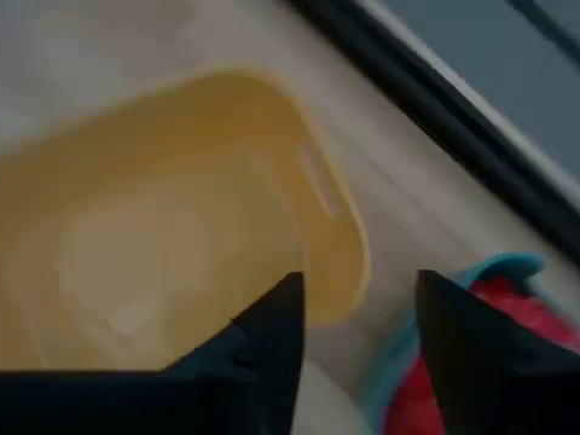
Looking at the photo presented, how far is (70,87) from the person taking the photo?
0.202 m

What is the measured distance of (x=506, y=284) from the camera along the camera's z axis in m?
0.149

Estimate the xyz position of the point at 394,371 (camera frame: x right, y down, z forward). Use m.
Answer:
(0.045, 0.066, 0.165)

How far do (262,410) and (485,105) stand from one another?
205mm

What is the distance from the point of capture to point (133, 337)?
0.612ft

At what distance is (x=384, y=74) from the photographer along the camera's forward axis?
0.679 ft

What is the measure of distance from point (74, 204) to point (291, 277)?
14.1cm

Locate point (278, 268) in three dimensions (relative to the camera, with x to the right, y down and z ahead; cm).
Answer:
(-0.5, 2.5, 19.5)

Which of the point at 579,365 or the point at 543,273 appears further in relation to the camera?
the point at 543,273

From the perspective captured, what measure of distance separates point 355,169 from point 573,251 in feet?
0.418

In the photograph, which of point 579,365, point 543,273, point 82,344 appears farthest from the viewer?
point 543,273

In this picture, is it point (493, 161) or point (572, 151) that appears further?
point (572, 151)

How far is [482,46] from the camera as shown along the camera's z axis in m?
0.703

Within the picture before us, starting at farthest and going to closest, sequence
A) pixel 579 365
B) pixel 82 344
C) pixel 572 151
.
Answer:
pixel 572 151
pixel 82 344
pixel 579 365

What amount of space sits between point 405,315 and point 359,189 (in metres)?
0.069

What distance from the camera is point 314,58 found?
214 mm

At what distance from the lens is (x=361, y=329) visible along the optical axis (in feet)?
0.636

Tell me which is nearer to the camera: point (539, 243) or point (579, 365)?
point (579, 365)

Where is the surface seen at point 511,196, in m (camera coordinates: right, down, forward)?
(0.119, -0.011, 0.203)

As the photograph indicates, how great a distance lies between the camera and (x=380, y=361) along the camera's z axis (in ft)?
0.616

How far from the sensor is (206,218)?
19.6 cm

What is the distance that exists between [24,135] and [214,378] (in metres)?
0.203

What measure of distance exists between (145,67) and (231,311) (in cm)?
13.2
